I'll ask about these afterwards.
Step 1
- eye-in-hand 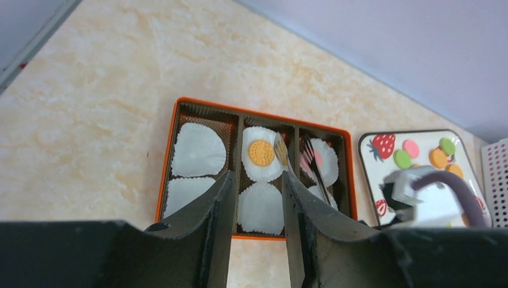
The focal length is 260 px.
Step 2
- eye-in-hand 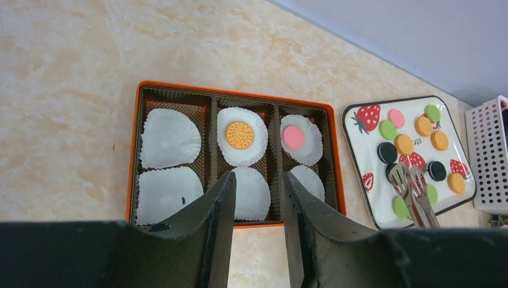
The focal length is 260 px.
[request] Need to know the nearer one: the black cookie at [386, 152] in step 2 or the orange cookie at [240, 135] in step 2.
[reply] the orange cookie
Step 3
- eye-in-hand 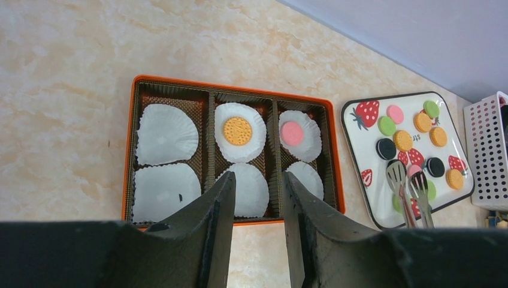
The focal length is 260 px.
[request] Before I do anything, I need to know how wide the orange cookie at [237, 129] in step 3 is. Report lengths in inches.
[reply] 1.9 inches
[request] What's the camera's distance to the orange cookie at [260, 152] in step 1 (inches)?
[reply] 18.1 inches
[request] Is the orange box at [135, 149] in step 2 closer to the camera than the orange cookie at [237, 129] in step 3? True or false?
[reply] true
